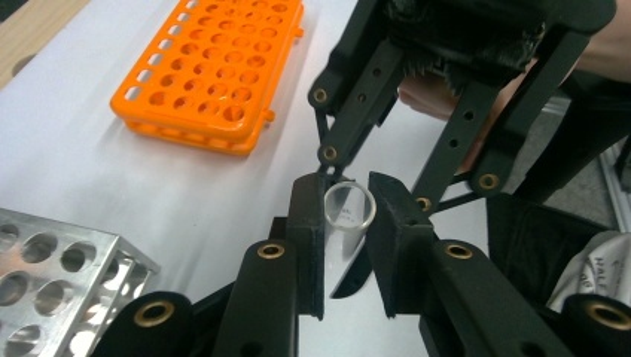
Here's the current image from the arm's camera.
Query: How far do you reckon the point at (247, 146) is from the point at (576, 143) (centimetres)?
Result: 45.0 centimetres
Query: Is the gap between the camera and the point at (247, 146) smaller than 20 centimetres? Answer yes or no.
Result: no
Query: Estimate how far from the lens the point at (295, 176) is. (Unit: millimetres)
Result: 307 millimetres
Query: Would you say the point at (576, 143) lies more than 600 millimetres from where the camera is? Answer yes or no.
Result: no
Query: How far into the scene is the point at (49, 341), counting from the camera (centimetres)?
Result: 16.3 centimetres
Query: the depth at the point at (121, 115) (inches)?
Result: 10.8 inches
